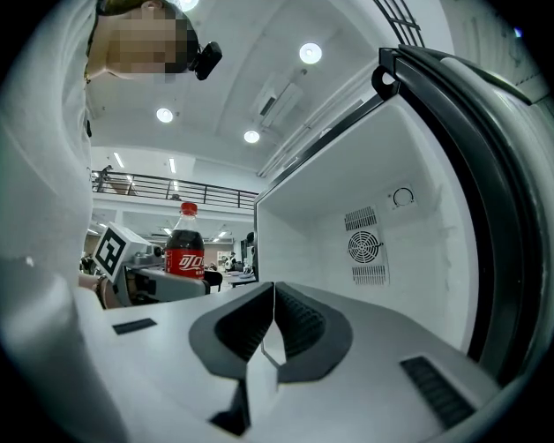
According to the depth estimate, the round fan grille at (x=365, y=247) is 31 centimeters from the camera.
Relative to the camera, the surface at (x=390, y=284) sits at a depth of 24 centimeters.
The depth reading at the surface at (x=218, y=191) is 413 centimeters.
